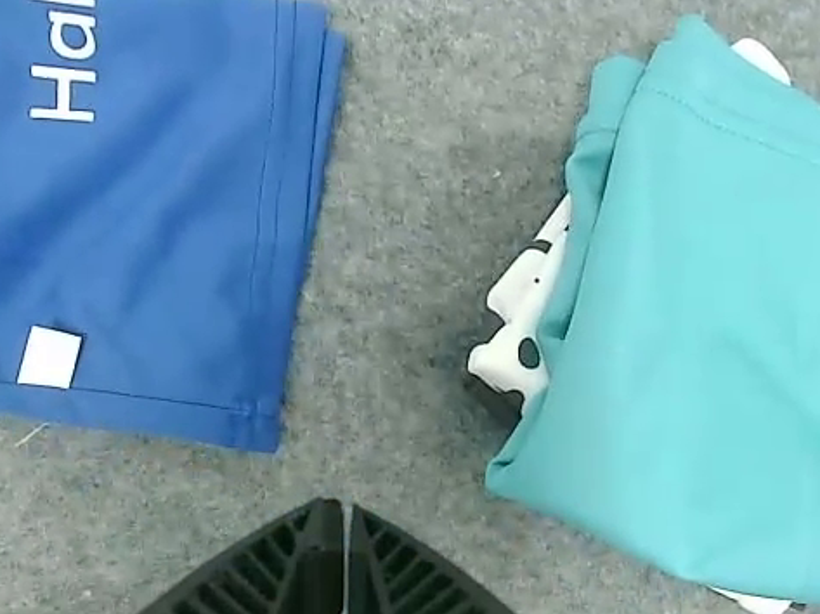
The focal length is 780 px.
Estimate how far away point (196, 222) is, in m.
0.255
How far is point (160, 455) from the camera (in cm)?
25.7
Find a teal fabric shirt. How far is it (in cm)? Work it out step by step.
Pixel: (732, 422)
Edges: (695, 579), (818, 104)
Size in the image = √((818 − 695)² + (579 − 104)²) = 491 px
Actual size ≈ 16.1 cm
Depth = focal length × actual size ÷ size in the image = 780 × 16.1 ÷ 491 = 25.6 cm
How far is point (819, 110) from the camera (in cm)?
25.9
